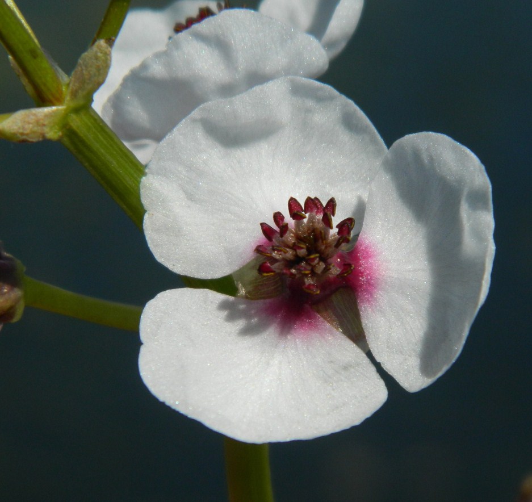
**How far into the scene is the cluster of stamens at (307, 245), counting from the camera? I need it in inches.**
About 2.6 in.

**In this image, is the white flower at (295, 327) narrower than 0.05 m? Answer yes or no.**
Yes.

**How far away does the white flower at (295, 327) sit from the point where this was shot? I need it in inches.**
About 2.6 in.

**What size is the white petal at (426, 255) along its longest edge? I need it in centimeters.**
About 1.5 cm.

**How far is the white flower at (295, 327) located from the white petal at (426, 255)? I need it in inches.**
About 0.4 in.

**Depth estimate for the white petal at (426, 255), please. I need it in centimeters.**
About 6.3 cm.

